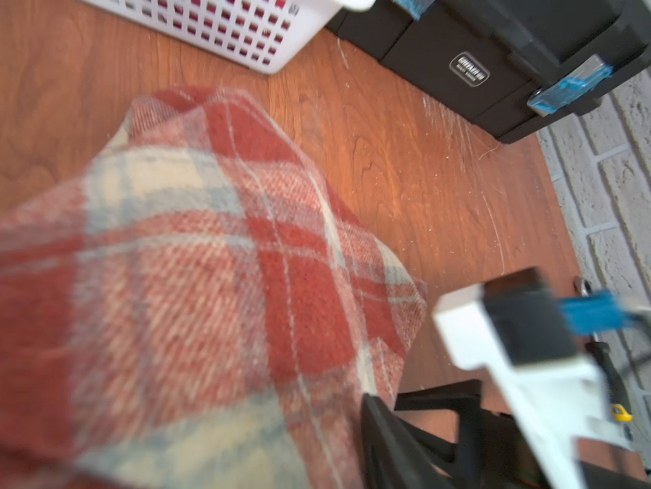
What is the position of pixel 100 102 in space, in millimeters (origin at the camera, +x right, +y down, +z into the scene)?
(-158, -93, 176)

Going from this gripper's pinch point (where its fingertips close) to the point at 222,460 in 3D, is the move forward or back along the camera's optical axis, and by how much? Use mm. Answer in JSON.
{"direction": "back", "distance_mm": 21}

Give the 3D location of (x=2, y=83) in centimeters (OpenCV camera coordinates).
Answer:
(-19.9, -9.3, 14.9)

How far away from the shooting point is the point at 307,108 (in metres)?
0.279

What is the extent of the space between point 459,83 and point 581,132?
14.65 inches

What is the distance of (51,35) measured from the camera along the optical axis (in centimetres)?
17.0

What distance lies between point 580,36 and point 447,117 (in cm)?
14.1

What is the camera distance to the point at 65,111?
0.163 meters

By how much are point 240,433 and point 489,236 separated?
0.413m

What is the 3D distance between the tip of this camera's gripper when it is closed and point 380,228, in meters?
0.215

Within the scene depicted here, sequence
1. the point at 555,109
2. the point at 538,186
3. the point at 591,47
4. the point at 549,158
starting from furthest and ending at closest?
1. the point at 549,158
2. the point at 538,186
3. the point at 555,109
4. the point at 591,47

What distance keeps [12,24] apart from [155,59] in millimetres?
83

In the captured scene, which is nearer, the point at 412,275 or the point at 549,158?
the point at 412,275

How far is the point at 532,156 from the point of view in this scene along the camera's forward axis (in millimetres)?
556

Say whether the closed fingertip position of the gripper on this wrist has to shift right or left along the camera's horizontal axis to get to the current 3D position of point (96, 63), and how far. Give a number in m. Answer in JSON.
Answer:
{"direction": "left", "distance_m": 0.155}

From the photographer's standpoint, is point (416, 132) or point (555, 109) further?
point (555, 109)

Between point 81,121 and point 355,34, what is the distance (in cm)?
30.0

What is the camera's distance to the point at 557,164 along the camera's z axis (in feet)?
1.992

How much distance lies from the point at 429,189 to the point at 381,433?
0.321 meters

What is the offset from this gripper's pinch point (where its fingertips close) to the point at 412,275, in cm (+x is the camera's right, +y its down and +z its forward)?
(9.8, -2.1, 20.1)

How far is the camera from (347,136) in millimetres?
300

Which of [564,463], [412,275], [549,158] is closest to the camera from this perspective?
[564,463]

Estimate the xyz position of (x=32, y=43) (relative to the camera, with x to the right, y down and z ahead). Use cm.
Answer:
(-19.5, -12.5, 16.2)

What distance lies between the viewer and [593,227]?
55.9 cm

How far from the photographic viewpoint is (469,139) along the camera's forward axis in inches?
17.41

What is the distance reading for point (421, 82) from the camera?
1.262ft

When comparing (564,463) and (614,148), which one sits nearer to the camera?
(564,463)
